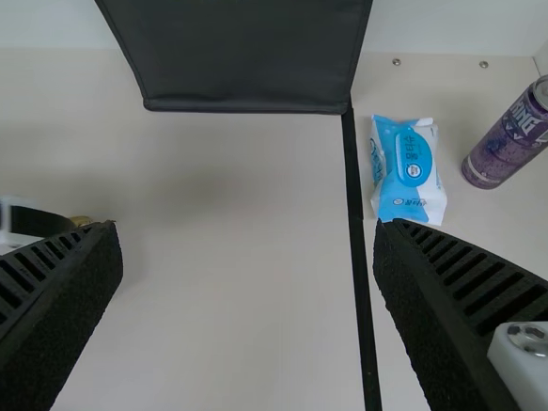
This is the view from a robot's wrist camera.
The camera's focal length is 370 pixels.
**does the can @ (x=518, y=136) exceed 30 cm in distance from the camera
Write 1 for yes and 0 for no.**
1

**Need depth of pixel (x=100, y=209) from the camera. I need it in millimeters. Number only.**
472

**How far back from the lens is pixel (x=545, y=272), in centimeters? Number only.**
45.0

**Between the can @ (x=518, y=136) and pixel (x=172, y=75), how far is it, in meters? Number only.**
0.420

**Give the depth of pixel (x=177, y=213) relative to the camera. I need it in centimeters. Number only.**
47.2

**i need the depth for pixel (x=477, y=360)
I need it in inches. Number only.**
2.5

